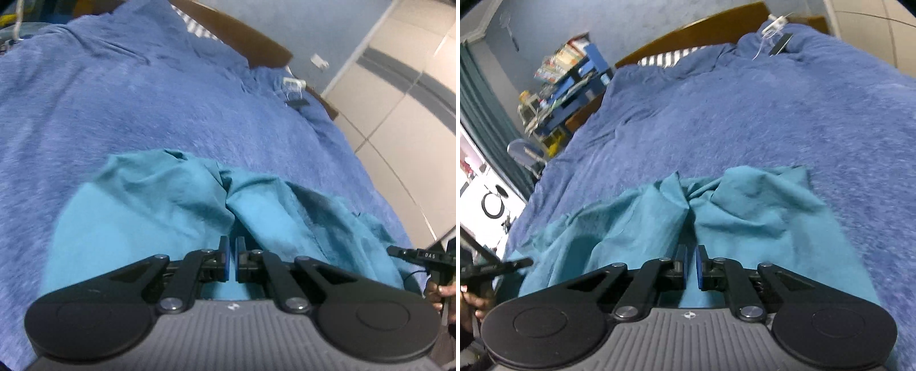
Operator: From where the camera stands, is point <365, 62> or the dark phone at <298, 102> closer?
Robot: the dark phone at <298, 102>
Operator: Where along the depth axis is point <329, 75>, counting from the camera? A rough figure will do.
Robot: 6 ft
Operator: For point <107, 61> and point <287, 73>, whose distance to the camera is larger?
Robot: point <287, 73>
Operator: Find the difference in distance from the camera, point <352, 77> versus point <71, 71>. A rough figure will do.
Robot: 4 ft
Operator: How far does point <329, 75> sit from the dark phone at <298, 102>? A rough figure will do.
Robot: 3 ft
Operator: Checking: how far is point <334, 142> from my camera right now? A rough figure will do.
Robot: 3 ft
